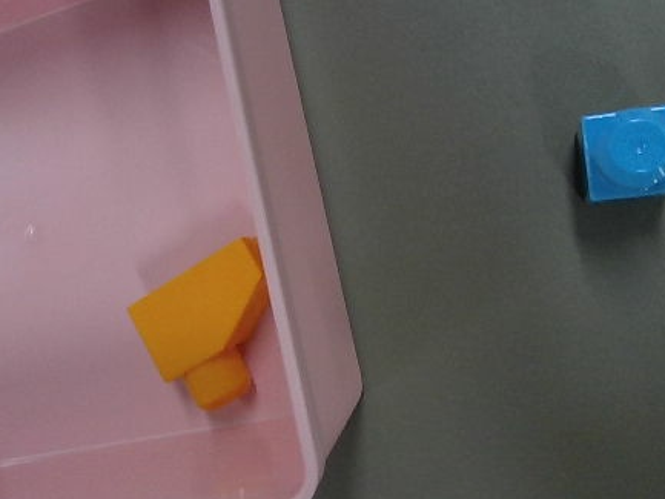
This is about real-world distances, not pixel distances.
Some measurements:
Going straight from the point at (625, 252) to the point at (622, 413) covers 6.5 cm.
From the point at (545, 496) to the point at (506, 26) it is 19.7 cm.
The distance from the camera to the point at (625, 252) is 28.7 cm.
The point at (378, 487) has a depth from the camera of 31.8 cm.
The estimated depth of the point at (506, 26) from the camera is 29.7 cm.
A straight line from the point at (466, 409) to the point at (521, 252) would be 7.1 cm long.
